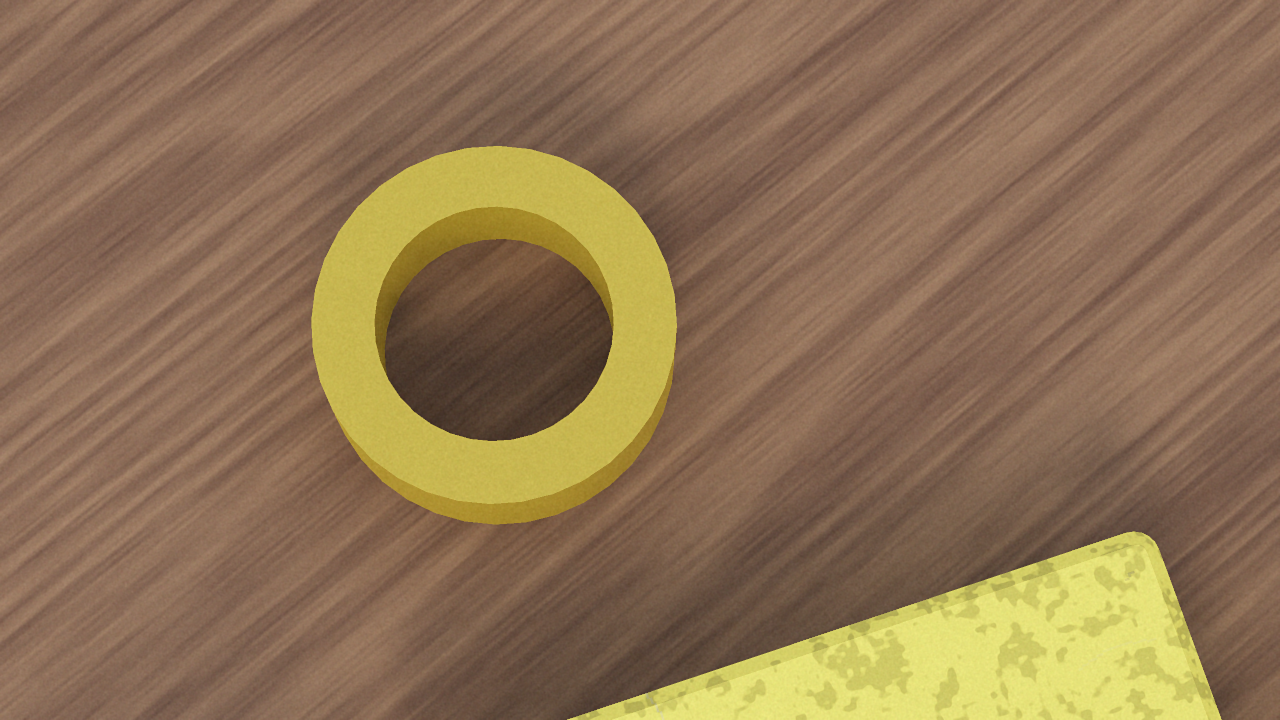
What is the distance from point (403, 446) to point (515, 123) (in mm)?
55

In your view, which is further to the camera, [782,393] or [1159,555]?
[782,393]

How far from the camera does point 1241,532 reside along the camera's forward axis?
45.5cm

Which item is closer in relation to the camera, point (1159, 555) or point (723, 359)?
point (1159, 555)

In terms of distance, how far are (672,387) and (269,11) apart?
79 mm

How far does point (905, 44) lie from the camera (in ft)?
1.535

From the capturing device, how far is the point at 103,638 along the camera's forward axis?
0.451 m

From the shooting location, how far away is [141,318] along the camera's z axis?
18.11 inches

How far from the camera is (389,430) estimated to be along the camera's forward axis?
17.23 inches

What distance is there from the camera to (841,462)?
456 millimetres

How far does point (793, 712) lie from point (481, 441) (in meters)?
0.055

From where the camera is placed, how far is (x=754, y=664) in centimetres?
42.5

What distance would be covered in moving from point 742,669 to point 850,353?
0.184ft

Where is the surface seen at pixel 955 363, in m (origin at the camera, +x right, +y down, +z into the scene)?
(0.044, 0.000, 0.459)

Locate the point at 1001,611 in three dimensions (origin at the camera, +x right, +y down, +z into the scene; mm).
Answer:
(47, 32, 425)

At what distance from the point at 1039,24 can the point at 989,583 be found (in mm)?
88

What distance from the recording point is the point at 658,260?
442mm

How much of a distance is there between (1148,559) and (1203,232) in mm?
58

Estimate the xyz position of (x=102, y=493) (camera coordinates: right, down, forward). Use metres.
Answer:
(-0.074, 0.018, 0.455)

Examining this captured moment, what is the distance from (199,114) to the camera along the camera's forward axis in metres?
0.466
